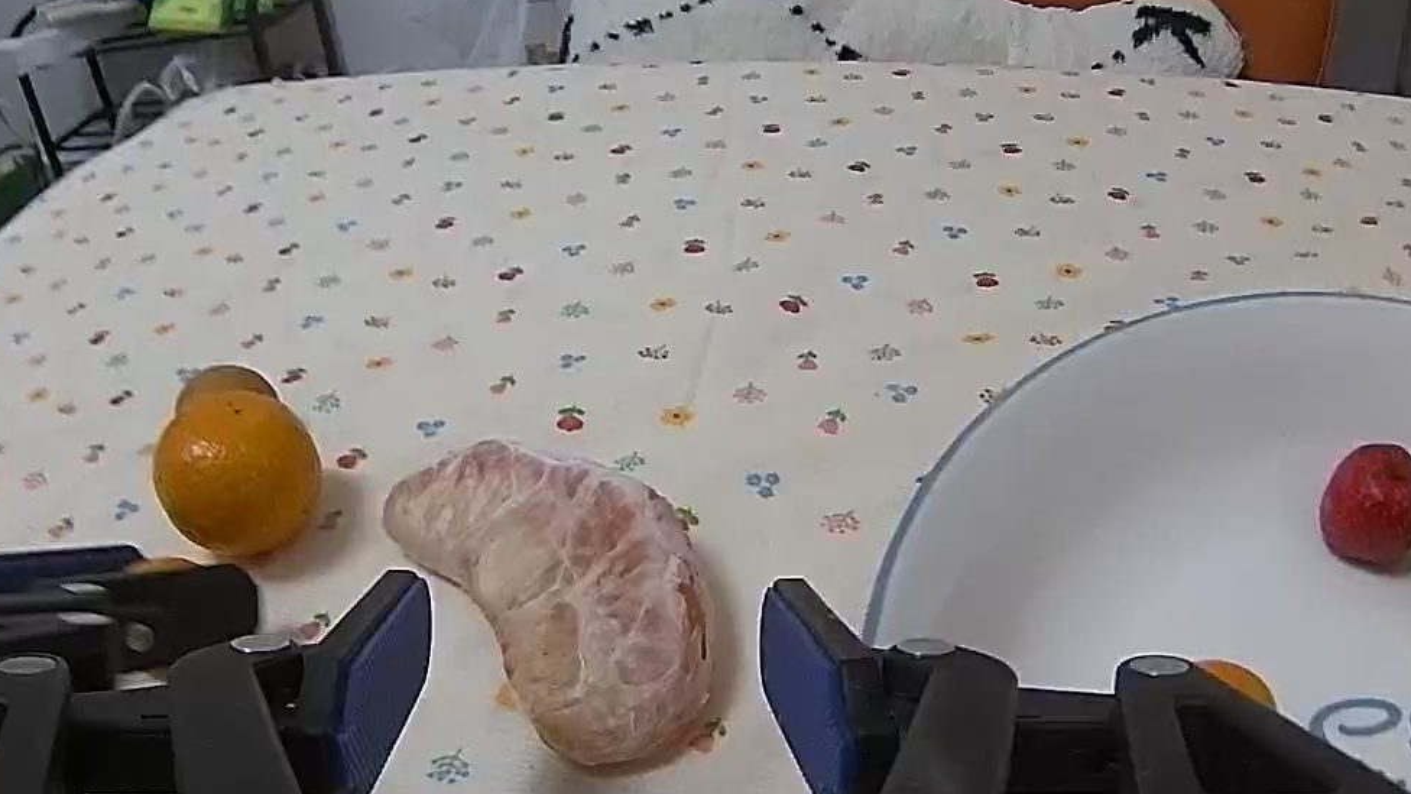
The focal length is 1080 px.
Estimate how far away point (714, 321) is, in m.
0.290
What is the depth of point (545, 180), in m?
0.380
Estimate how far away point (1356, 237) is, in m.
0.276
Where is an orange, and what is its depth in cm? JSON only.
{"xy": [234, 470], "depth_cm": 22.6}
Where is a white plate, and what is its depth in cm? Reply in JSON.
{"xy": [1134, 504], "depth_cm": 18.9}
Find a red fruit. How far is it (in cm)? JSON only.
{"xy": [1374, 504], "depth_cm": 16.9}
